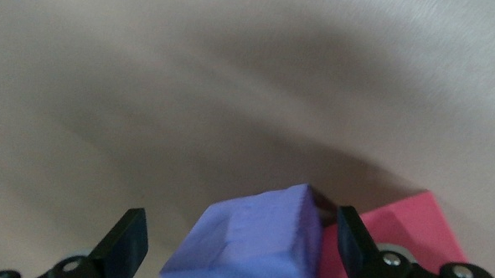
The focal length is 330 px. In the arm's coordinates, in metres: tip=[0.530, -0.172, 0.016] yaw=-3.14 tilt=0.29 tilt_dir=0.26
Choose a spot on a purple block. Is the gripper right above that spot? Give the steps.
Purple block: at (255, 244)
Going straight down, the gripper lands at: (242, 212)
Gap right in the image: about 0.016 m
Gap up in the image: about 0.006 m, after correcting for the viewing angle (in raw pixels, the point is below the landing spot)
Image right, in the arm's axes = (cos(yaw), sin(yaw)) = (cos(-3.14), sin(-3.14)) = (-1.000, -0.002)
Image up, in the arm's axes = (-sin(yaw), cos(yaw)) = (0.002, -1.000)
Move = gap right * image right + gap up * image up = 0.016 * (-1.000, -0.002) + 0.006 * (0.002, -1.000) = (-0.016, -0.006) m
New position = tip + move = (0.530, -0.172) + (-0.016, -0.006) = (0.514, -0.178) m
Distance to move = sqrt((-0.016)^2 + (-0.006)^2) = 0.017 m
Lined up (within 0.02 m)? 0.017 < 0.02, so yes
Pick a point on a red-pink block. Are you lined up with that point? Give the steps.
Red-pink block: at (411, 223)
Going straight down, the gripper lands at: (242, 212)
Gap right in the image: about 0.081 m
Gap up in the image: about 0.000 m
Image right, in the arm's axes = (cos(yaw), sin(yaw)) = (cos(-3.14), sin(-3.14)) = (-1.000, -0.002)
Image up, in the arm's axes = (-sin(yaw), cos(yaw)) = (0.002, -1.000)
Move = gap right * image right + gap up * image up = 0.081 * (-1.000, -0.002) + 0.000 * (0.002, -1.000) = (-0.081, 0.000) m
New position = tip + move = (0.530, -0.172) + (-0.081, 0.000) = (0.449, -0.172) m
Distance to move = sqrt((-0.081)^2 + 0.000^2) = 0.081 m
Lined up (within 0.02 m)? 0.081 >= 0.02, so no
